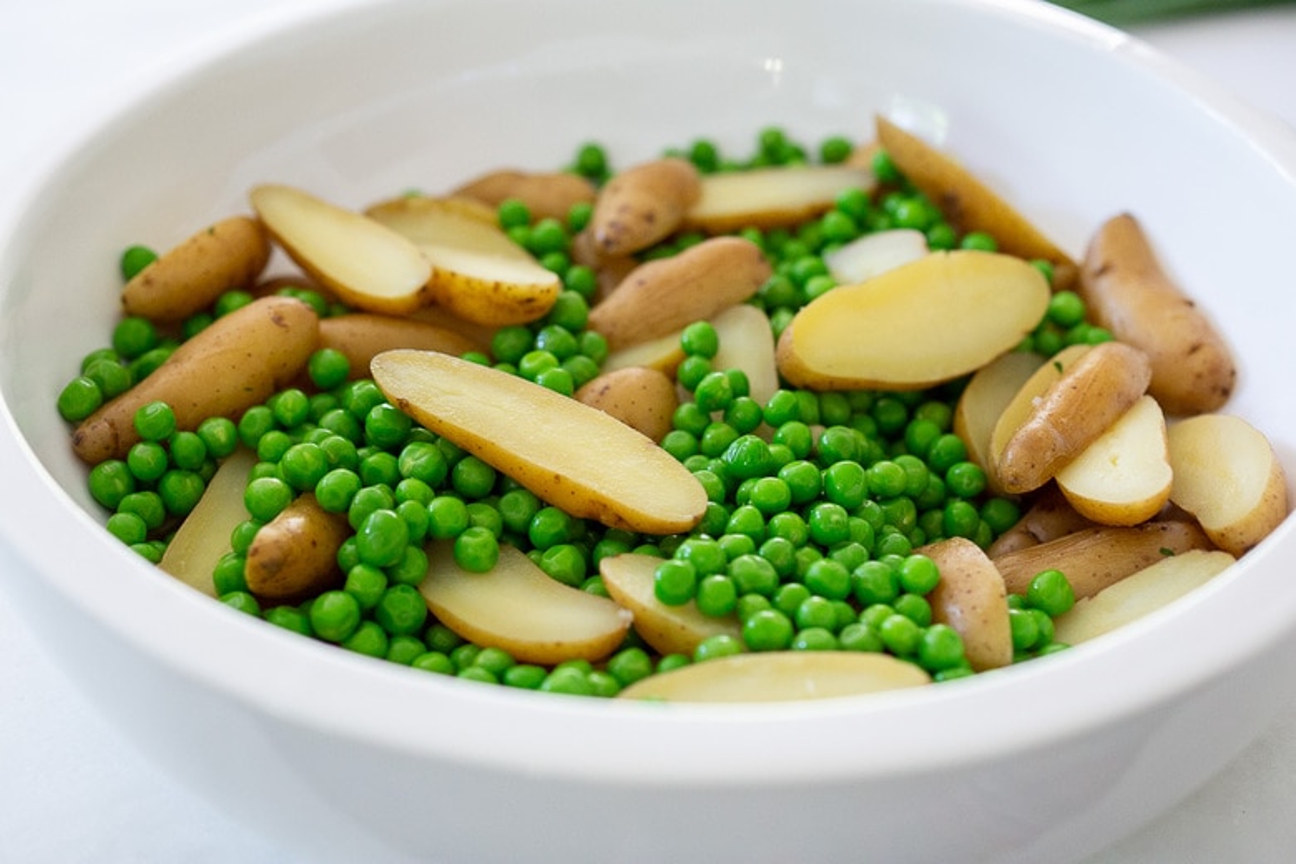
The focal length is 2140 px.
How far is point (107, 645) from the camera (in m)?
0.296
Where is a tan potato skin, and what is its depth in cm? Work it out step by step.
Pixel: (210, 374)
Edge pixels: (73, 451), (316, 318)
Apparent size = √((316 − 73)² + (451 − 318)²) = 277 px
Real size ≈ 4.8 cm
Distance from the camera = focal length × real size / apparent size = 2140 × 4.8 / 277 = 37.1 cm
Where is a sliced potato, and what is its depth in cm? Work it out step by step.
Pixel: (544, 441)
Edge pixels: (374, 358), (700, 517)
Apparent size = √((700 − 374)² + (517 − 358)²) = 363 px
Real size ≈ 5.9 cm
Distance from the camera = focal length × real size / apparent size = 2140 × 5.9 / 363 = 34.8 cm
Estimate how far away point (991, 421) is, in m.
0.381
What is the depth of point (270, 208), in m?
0.400
